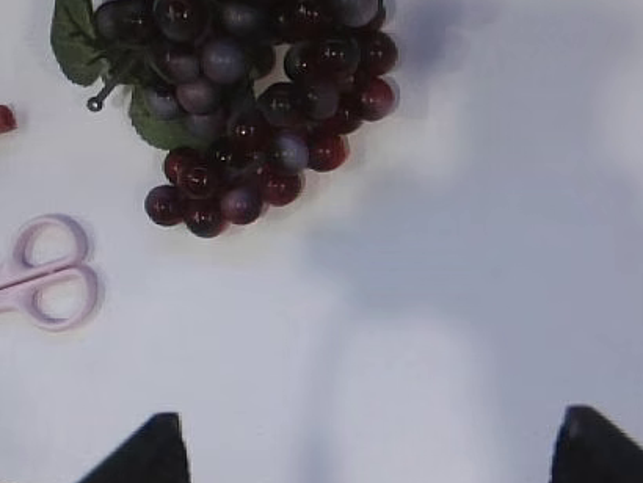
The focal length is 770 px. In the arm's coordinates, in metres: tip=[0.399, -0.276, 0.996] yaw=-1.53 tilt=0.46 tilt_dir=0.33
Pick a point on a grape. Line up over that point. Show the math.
Grape: at (237, 65)
Spot straight below the gripper: (424, 334)
Offset right in the picture ≈ -0.073 m
Offset up in the picture ≈ 0.109 m
Picture right, in the arm's axes = (cos(yaw), sin(yaw)) = (cos(-1.53), sin(-1.53)) = (0.041, -0.999)
Picture up, in the arm's axes = (-sin(yaw), cos(yaw)) = (0.999, 0.041)
Move = offset right * picture right + offset up * picture up = -0.073 * (0.041, -0.999) + 0.109 * (0.999, 0.041) = (0.106, 0.077) m
New position = tip + move = (0.399, -0.276) + (0.106, 0.077) = (0.505, -0.199) m
Distance to move = sqrt(0.106^2 + 0.077^2) = 0.131 m
Lined up already (within 0.02 m)? 0.131 >= 0.02, so no
